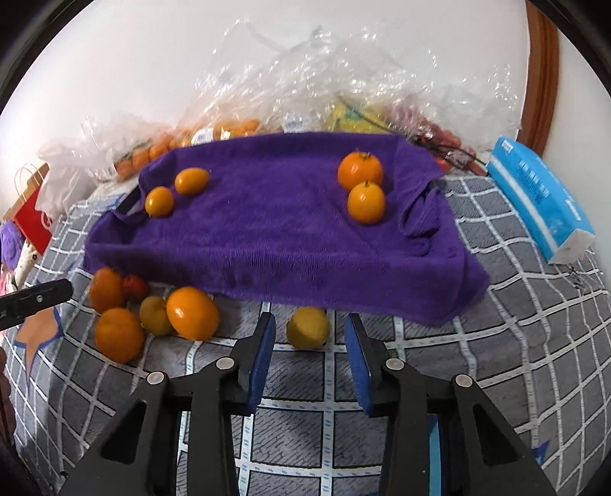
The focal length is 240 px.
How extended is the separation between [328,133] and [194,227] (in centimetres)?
18.9

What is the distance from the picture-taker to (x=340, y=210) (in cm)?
20.1

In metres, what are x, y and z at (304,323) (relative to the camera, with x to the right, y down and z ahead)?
(-0.003, 0.034, 0.123)

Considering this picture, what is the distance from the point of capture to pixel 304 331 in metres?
0.121

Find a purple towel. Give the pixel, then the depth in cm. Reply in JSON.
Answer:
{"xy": [286, 229], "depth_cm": 19.3}

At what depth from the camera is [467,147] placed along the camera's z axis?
0.260 metres

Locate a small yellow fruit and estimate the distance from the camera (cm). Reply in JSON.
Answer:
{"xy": [307, 328], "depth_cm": 12.2}

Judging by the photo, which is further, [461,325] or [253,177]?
[253,177]

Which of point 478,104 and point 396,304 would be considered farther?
point 478,104

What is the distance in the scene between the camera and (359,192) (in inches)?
6.93

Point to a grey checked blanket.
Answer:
(516,343)

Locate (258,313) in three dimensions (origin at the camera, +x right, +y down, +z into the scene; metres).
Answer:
(-0.033, 0.035, 0.148)

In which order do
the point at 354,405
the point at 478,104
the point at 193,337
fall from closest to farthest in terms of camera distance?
1. the point at 354,405
2. the point at 193,337
3. the point at 478,104

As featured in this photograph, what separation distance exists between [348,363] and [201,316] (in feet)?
0.290

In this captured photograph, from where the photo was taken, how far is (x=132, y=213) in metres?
0.204

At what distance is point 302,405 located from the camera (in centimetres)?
10.7

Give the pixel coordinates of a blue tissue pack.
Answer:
(539, 195)

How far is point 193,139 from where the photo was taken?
333mm

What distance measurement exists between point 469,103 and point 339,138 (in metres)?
0.245

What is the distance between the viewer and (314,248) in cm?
17.5

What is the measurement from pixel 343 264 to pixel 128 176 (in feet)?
1.493
